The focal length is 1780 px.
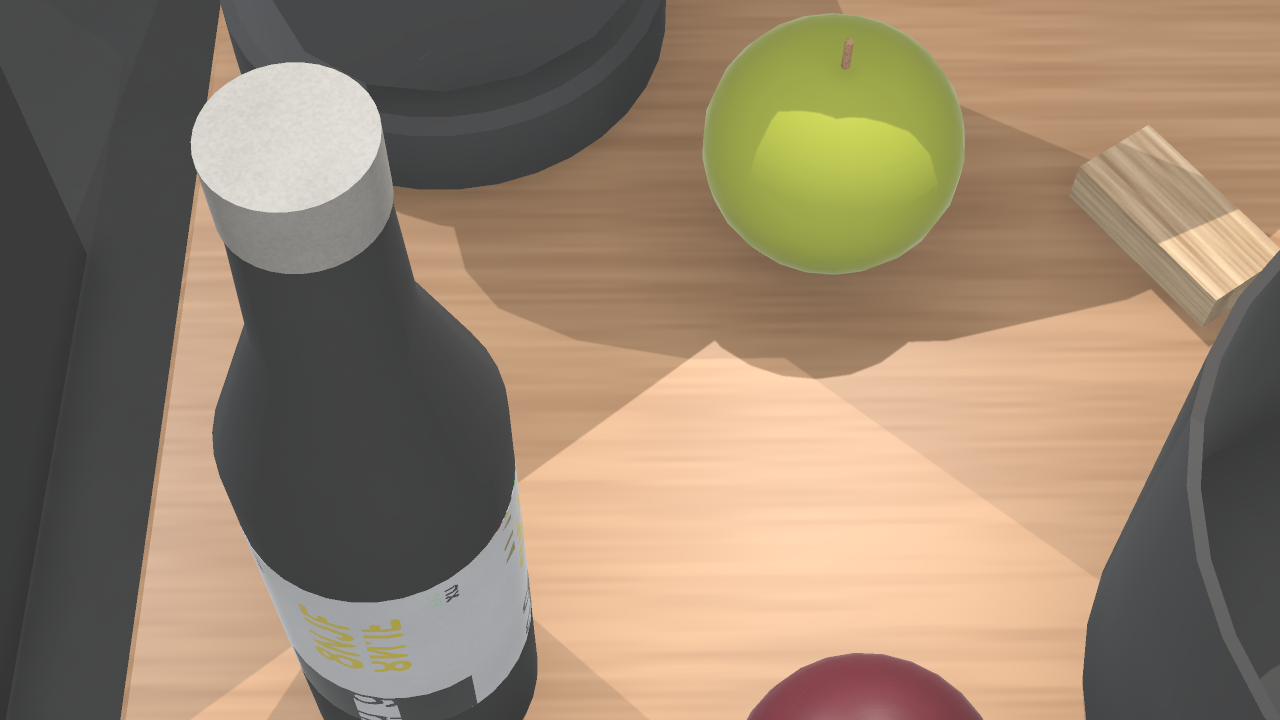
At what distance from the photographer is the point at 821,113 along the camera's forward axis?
491mm

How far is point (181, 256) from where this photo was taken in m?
1.471

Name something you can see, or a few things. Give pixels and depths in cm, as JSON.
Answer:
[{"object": "bottle", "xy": [360, 418], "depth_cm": 32.4}]

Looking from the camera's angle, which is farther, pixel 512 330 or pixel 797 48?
pixel 512 330

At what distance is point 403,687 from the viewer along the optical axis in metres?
0.407

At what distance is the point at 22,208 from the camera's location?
1312mm

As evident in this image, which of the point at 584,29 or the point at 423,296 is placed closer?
the point at 423,296

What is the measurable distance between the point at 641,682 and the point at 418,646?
0.104 m

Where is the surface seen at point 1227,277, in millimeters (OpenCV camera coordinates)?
(174, -24, 529)

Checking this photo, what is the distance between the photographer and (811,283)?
0.544m

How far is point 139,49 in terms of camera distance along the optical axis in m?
1.585

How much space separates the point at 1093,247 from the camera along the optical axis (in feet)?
1.811

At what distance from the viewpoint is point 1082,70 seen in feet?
1.931

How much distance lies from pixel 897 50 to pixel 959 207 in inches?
2.91

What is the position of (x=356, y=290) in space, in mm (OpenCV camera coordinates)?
(-47, -12, 298)

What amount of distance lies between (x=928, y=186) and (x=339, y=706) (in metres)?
0.215

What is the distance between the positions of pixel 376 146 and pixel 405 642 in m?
0.142
